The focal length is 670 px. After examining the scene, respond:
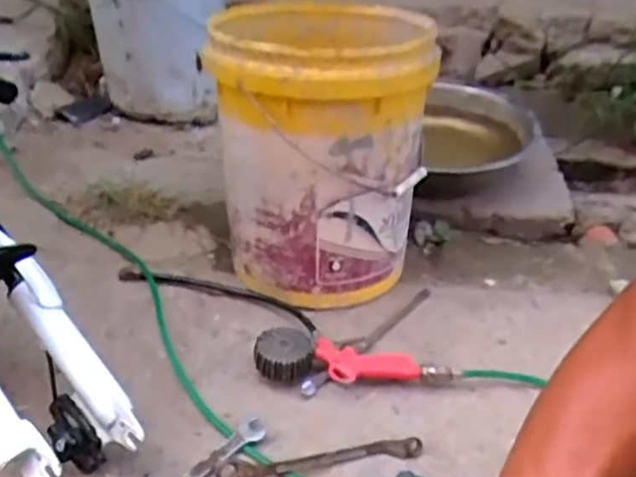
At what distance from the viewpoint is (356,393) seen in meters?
0.840

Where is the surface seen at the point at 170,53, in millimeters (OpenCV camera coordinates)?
(-311, -390, 1419)

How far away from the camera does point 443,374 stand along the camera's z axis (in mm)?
845

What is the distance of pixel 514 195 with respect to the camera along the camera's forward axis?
1293mm

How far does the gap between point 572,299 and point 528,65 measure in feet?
3.079

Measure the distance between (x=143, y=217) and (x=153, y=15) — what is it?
47.1cm

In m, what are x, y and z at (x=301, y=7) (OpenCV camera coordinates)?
(-0.025, -0.356, 1.035)

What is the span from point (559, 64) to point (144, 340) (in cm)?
131.2

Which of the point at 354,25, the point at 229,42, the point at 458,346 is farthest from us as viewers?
the point at 354,25

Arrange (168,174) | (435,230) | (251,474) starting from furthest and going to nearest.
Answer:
(168,174), (435,230), (251,474)

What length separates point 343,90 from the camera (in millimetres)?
788

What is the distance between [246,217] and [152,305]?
7.26 inches

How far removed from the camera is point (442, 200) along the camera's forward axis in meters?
1.212

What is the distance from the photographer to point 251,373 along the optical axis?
85.5 centimetres

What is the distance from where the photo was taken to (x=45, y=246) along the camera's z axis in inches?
41.52

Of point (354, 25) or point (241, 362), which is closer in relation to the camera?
point (241, 362)

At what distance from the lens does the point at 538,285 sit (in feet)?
3.421

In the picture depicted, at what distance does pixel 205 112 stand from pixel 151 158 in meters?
0.175

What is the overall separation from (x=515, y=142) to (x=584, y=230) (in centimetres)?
30.8

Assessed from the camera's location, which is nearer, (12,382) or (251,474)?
(251,474)

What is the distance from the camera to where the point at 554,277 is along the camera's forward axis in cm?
107.3

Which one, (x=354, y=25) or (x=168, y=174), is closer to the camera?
(x=354, y=25)

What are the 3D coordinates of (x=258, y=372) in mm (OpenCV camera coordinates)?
(-75, 168, 846)
